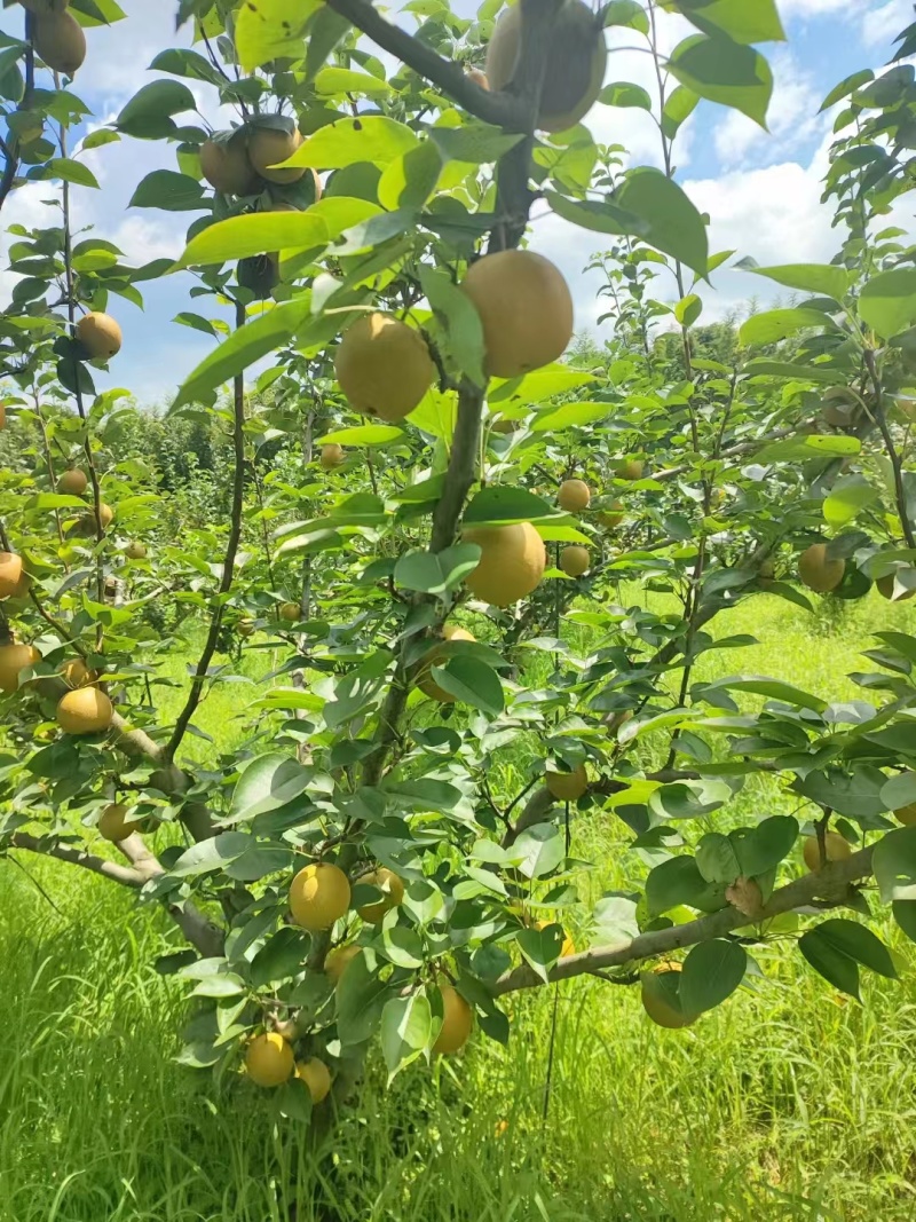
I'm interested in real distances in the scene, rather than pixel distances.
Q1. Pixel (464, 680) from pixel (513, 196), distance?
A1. roughly 15.4 in

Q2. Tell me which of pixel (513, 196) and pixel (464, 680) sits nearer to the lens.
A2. pixel (513, 196)

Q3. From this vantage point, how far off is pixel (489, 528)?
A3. roughly 30.8 in

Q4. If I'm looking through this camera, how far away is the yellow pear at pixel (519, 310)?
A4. roughly 24.7 in

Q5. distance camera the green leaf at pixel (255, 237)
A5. roughly 22.4 in

